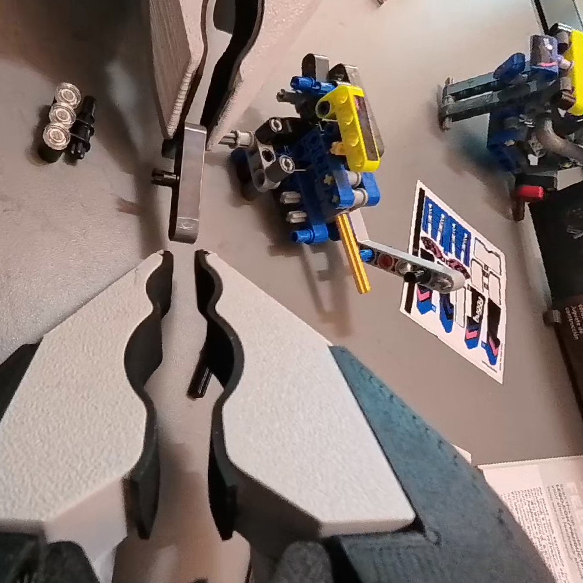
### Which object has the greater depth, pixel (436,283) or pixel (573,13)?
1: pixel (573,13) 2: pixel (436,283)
1

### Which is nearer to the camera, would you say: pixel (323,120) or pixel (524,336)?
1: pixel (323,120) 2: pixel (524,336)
1

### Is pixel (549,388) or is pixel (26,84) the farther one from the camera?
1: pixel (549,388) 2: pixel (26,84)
1

